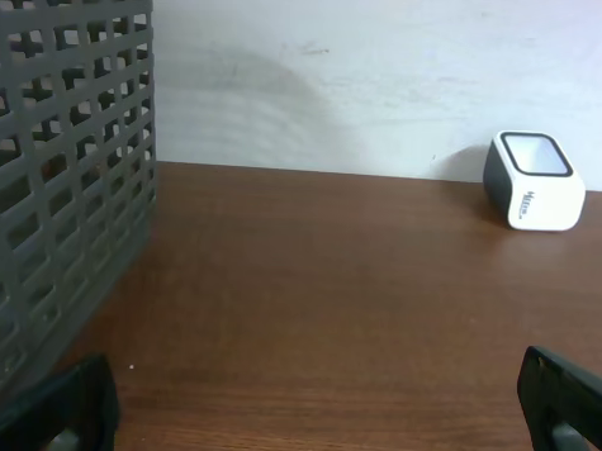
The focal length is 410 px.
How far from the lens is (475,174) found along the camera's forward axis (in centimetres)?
60.7

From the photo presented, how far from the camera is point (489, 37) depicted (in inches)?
20.44

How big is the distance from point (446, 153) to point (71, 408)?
1.951ft

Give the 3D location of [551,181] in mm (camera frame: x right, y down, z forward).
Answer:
(293, -51, 465)

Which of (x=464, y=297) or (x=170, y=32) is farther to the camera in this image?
(x=170, y=32)

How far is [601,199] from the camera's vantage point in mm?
572

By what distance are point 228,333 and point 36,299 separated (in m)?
0.134

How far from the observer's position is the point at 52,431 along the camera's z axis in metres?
0.077

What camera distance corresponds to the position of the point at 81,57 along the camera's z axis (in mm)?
265

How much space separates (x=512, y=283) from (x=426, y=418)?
19.5cm

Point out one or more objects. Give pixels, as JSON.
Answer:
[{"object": "dark grey mesh basket", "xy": [14, 188]}]

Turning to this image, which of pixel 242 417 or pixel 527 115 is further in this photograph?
pixel 527 115

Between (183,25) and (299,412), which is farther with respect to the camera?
(183,25)

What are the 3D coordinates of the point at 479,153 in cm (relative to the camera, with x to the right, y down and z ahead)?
(26.3, -10.5, 59.2)

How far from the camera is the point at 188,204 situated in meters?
0.521

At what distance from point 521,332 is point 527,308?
36 millimetres

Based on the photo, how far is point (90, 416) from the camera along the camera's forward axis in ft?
0.289

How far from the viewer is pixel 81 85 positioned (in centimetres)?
27.2
